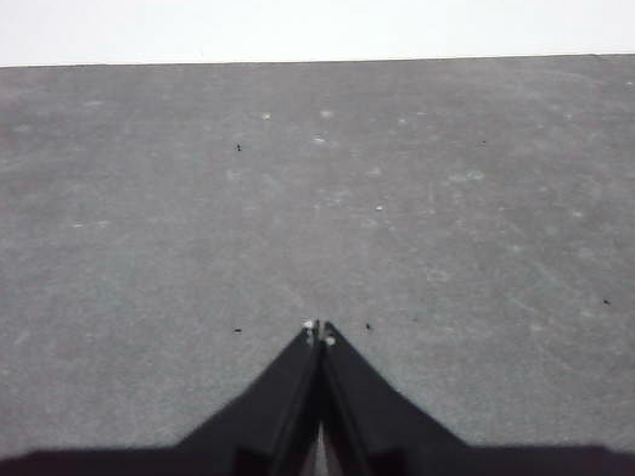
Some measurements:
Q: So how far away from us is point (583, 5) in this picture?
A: ~76.8 cm.
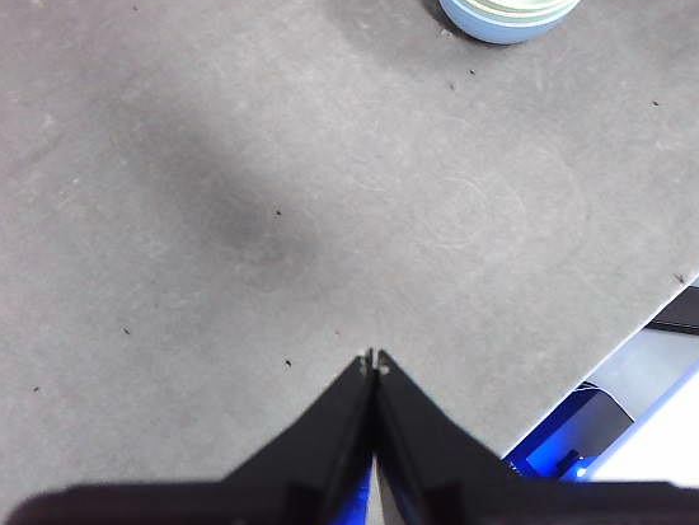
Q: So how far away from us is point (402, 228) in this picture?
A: ~47.9 cm.
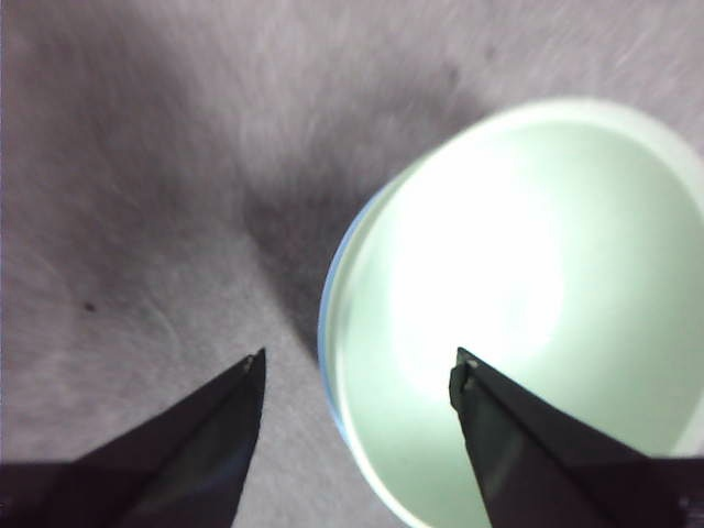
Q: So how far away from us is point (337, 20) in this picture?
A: ~24.2 cm.
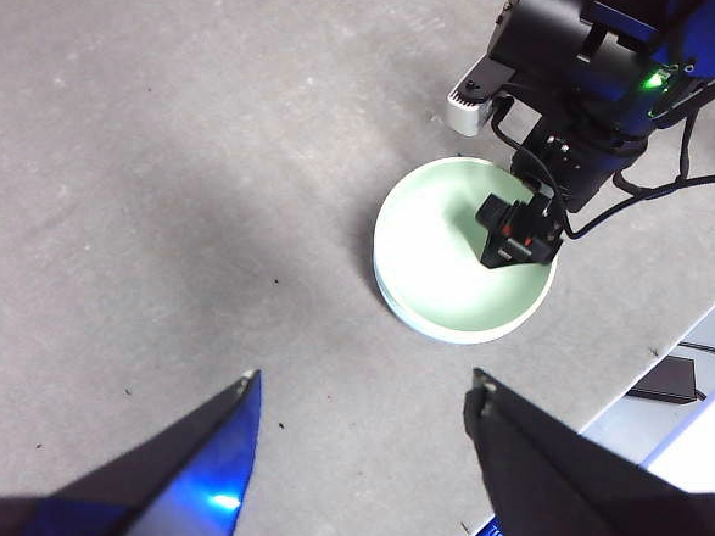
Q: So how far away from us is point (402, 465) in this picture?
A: ~43.3 cm.
